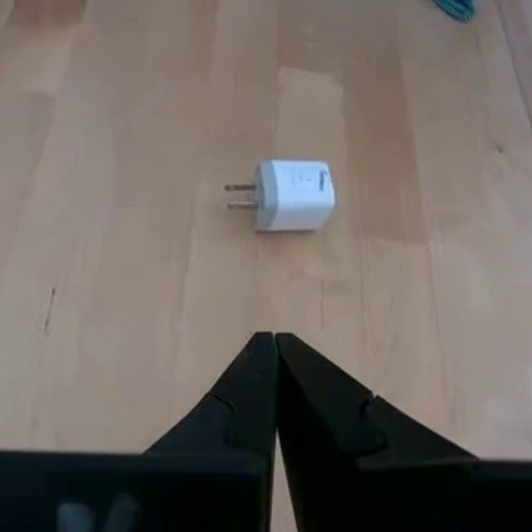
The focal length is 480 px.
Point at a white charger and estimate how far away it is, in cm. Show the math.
Pixel: (296, 195)
Edge pixels: (280, 160), (280, 231)
Span in pixels = 231 - 160 = 71 px
Physical span ≈ 3.8 cm
Distance from the camera = focal length · physical span / span in pixels = 480 · 3.8 / 71 = 25.7 cm
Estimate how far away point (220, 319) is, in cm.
24.7
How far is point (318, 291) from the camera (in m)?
0.263
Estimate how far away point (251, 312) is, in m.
0.251
